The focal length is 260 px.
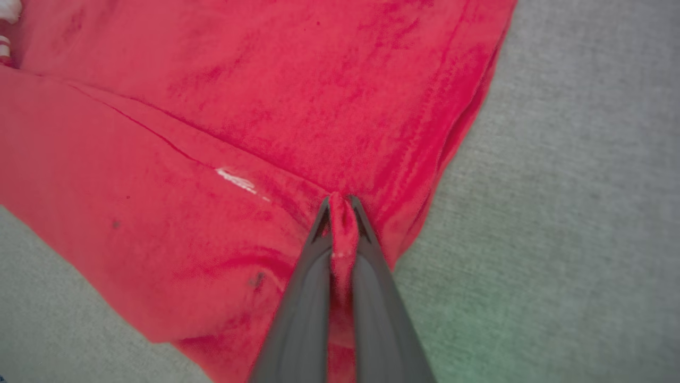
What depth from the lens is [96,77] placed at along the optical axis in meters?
0.141

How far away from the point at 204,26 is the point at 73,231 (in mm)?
121

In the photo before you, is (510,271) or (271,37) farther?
(271,37)

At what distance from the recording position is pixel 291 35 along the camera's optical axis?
0.120 metres

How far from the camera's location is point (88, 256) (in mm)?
119

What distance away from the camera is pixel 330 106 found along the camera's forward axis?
0.109 meters

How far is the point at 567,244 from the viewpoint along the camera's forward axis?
0.087 metres

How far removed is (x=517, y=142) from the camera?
0.096 m

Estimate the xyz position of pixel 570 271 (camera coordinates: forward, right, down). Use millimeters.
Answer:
(86, 80, 29)

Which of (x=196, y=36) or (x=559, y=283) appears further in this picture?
(x=196, y=36)

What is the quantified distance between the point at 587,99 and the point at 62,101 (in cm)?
25.7

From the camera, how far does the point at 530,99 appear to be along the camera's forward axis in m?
0.098

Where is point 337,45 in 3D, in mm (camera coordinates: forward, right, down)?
(114, 0, -63)

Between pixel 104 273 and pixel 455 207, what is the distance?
0.155 meters

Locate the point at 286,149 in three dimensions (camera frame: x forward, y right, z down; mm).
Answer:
(109, -22, -16)

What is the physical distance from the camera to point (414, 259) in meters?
0.095

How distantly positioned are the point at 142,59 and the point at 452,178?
16.4cm

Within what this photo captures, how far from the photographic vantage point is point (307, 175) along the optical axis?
10.4cm

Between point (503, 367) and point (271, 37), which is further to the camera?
point (271, 37)

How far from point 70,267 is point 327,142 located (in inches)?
5.96
